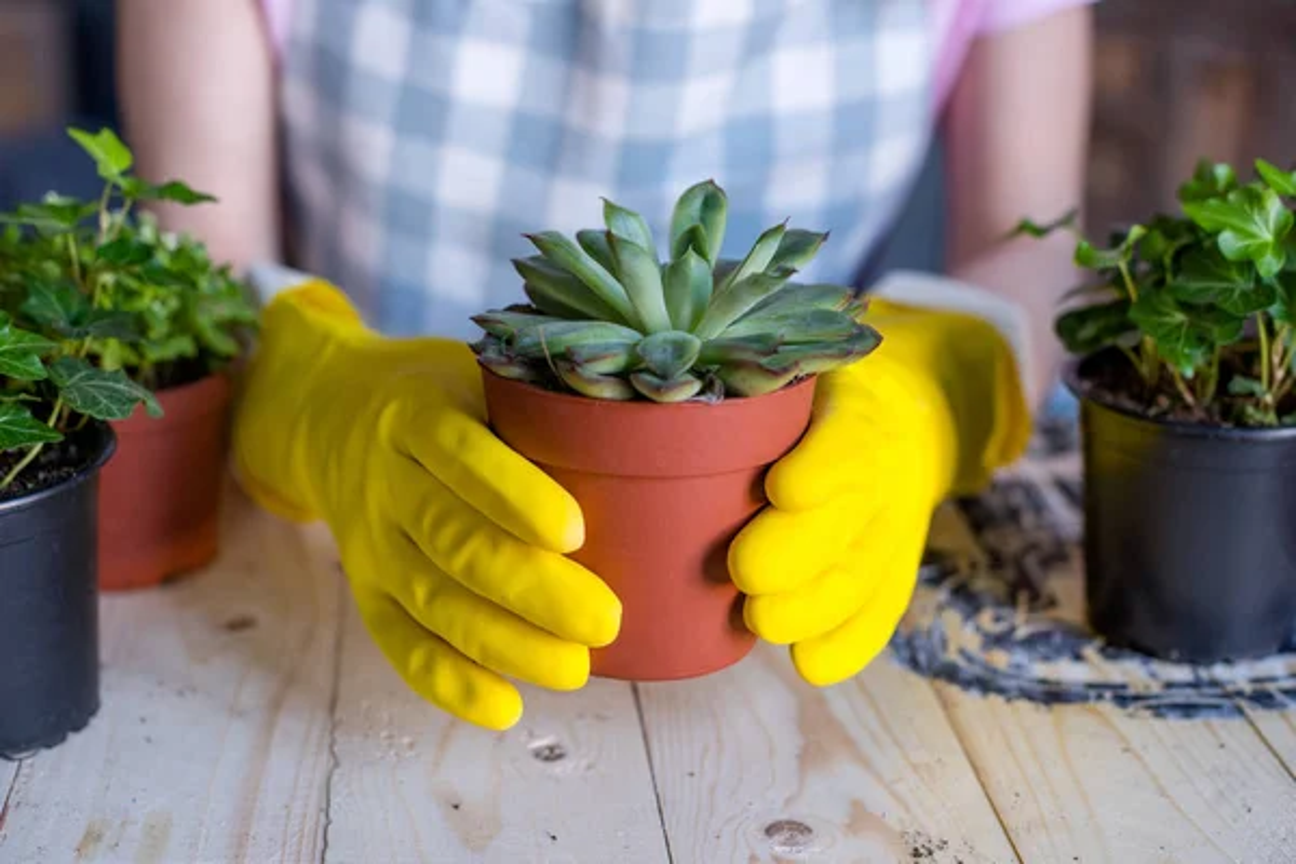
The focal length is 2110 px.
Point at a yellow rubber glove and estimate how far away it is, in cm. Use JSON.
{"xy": [420, 506], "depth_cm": 75.0}
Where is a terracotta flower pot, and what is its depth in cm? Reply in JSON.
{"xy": [659, 508], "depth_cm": 70.5}
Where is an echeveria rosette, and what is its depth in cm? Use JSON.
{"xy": [672, 312], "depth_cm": 70.1}
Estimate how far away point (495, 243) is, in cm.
107.4
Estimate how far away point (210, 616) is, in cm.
84.4
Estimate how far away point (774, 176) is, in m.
1.083
